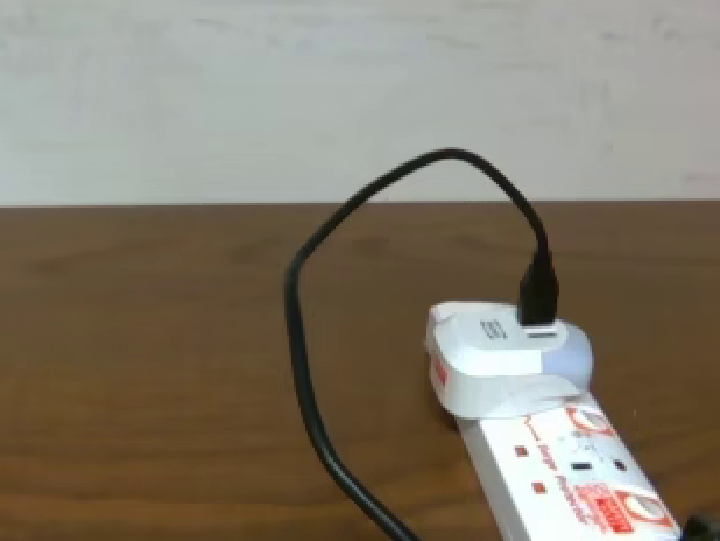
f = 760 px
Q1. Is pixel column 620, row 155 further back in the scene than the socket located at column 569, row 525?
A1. yes

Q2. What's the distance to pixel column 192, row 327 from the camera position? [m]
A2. 0.443

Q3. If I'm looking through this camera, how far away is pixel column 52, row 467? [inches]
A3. 12.9

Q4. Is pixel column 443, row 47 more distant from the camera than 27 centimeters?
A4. yes

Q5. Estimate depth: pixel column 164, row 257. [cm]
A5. 52.2

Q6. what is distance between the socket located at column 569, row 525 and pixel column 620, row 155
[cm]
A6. 42.1

